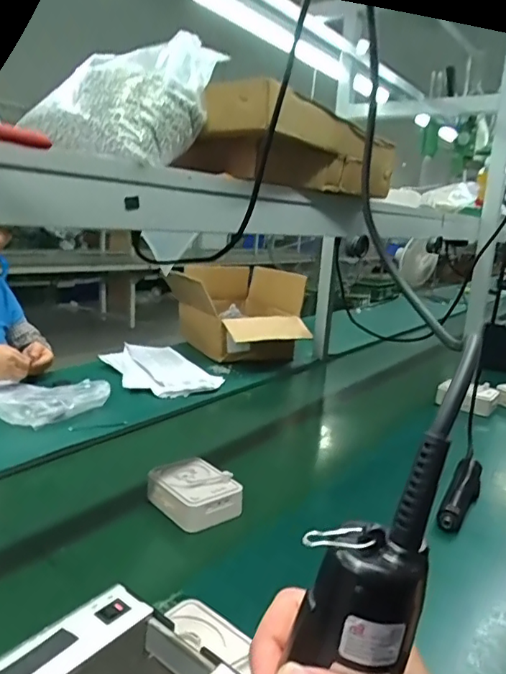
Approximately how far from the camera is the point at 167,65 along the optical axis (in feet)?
1.753

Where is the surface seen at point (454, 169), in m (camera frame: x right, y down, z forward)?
(0.571, -0.475, 1.521)

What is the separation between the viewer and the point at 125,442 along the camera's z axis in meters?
1.030

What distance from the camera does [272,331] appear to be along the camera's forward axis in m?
1.528

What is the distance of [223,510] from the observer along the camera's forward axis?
75.4cm

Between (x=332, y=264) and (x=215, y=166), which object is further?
(x=332, y=264)

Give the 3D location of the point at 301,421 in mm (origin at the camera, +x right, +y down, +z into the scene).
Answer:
(104, 180, 1146)

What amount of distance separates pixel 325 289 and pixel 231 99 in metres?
1.151

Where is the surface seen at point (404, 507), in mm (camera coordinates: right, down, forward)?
(54, 61, 192)

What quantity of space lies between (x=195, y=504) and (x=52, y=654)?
0.416 meters

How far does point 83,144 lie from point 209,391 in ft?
2.814

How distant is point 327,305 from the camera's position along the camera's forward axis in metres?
1.685

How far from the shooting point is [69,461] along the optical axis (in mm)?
927

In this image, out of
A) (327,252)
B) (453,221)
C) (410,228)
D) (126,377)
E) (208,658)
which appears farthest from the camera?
(327,252)

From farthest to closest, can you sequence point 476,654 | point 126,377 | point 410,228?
1. point 126,377
2. point 410,228
3. point 476,654

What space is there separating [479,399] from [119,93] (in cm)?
106.8

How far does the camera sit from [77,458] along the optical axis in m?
0.933

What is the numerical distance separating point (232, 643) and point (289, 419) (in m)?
0.650

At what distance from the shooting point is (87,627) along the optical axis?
349 millimetres

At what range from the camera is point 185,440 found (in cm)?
112.3

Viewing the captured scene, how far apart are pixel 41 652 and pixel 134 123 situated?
0.404 meters

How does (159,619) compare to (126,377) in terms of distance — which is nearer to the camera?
(159,619)

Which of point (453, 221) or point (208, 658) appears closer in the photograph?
point (208, 658)
